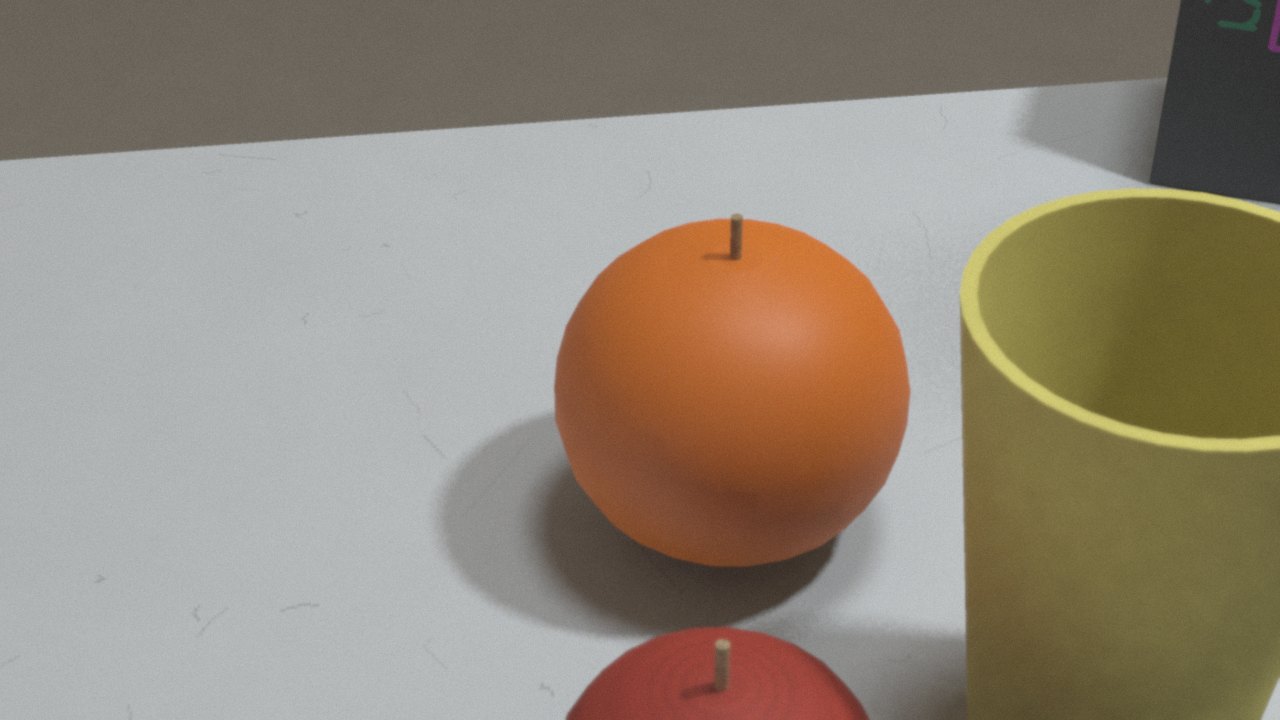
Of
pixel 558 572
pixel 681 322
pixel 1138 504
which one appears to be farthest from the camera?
pixel 558 572

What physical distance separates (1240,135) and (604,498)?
0.780 feet

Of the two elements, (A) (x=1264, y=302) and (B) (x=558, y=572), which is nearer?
(A) (x=1264, y=302)

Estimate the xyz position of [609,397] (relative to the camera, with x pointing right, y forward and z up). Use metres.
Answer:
(-0.006, 0.435, -0.008)

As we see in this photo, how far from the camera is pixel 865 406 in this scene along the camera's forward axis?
43.5 centimetres

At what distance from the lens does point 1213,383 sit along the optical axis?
1.333 ft

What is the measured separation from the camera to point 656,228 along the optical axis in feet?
1.906

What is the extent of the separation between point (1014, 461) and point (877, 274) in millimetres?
210

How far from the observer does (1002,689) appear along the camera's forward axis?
1.300 ft

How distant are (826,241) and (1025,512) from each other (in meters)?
0.223

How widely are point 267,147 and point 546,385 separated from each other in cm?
14.3

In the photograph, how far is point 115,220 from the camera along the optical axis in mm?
584

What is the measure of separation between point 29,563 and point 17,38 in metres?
1.918

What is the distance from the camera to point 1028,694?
1.278ft

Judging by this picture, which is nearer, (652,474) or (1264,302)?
(1264,302)

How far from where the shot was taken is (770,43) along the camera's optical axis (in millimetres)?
2260

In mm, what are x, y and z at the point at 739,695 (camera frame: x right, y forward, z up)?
(17, 362, -58)

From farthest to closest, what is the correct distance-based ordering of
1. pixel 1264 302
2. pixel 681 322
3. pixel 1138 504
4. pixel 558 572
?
pixel 558 572
pixel 681 322
pixel 1264 302
pixel 1138 504

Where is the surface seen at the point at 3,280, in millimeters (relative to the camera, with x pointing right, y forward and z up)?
(-171, 561, 21)

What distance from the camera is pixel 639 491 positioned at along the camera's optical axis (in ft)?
1.435

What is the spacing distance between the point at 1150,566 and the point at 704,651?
79 millimetres

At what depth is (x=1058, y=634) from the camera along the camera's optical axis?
0.373 meters
